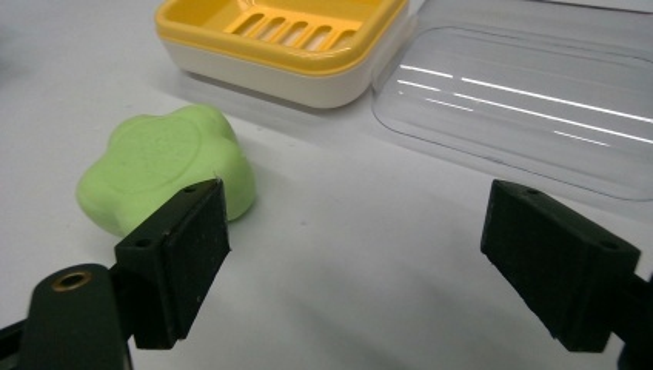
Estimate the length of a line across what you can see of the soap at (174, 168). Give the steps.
Physical size ~ 6.4 cm
Edges: (77, 182), (246, 158)
Apparent size = sqrt((246 - 77)**2 + (182 - 158)**2) = 171 px
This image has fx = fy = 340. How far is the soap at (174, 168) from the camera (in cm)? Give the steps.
Depth = focal length * physical size / apparent size = 340 * 6.4 / 171 = 12.7 cm
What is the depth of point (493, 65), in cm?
17.9
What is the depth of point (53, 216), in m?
0.159
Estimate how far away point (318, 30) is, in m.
0.208
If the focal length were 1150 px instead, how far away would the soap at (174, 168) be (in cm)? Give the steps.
Depth = focal length * physical size / apparent size = 1150 * 6.4 / 171 = 43.0 cm
